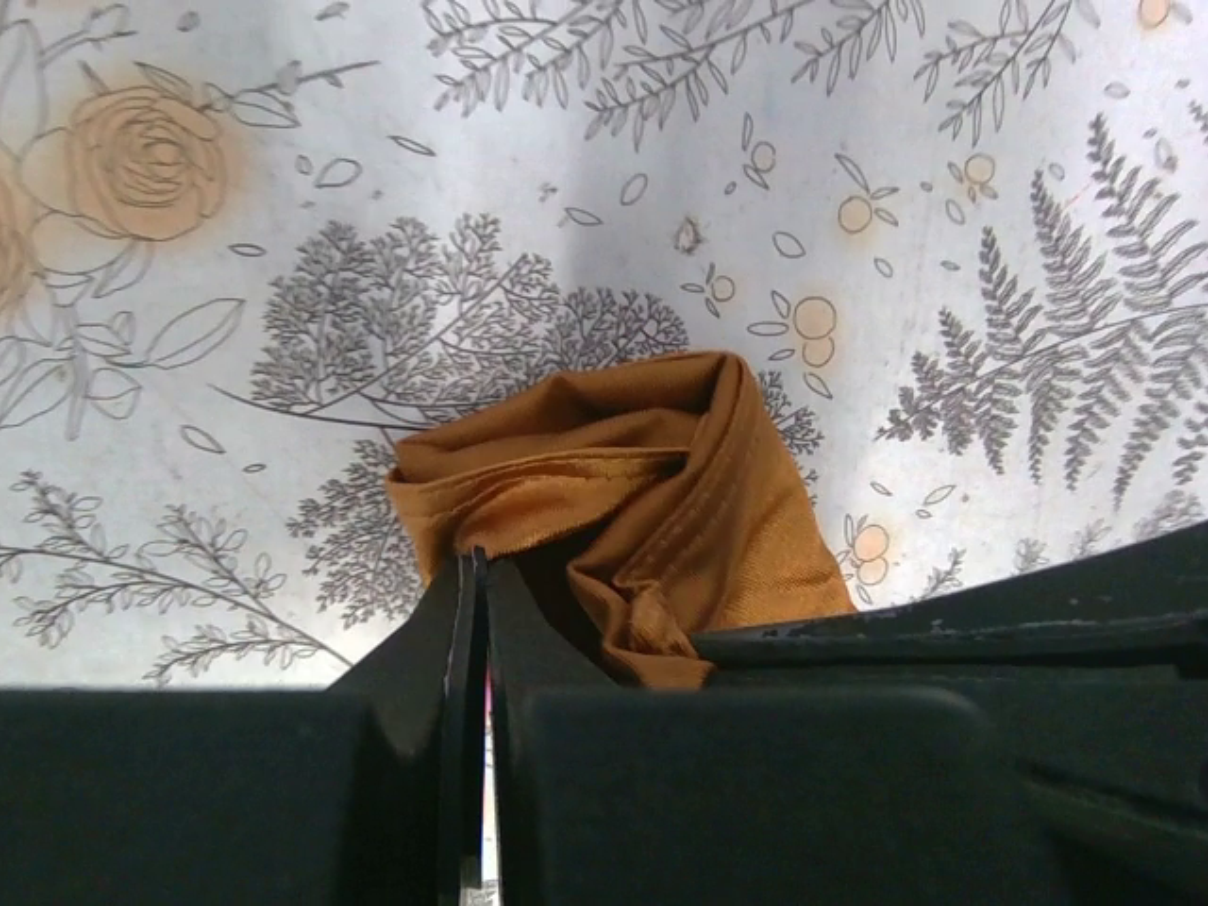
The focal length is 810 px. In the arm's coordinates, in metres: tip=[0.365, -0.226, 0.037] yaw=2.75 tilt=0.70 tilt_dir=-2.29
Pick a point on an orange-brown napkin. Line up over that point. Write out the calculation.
Orange-brown napkin: at (633, 453)
Spot straight below the gripper: (453, 525)
Offset right in the image: about 0.026 m
Offset up in the image: about 0.021 m
Image right, in the arm's axes = (cos(yaw), sin(yaw)) = (cos(2.75), sin(2.75)) = (-0.924, 0.382)
Image up, in the arm's axes = (-sin(yaw), cos(yaw)) = (-0.382, -0.924)
Move = offset right * image right + offset up * image up = 0.026 * (-0.924, 0.382) + 0.021 * (-0.382, -0.924) = (-0.032, -0.009) m
New position = tip + move = (0.365, -0.226) + (-0.032, -0.009) = (0.333, -0.235) m
Distance to move = sqrt((-0.032)^2 + (-0.009)^2) = 0.033 m
Lined up before moving (within 0.02 m)? 0.033 >= 0.02, so no
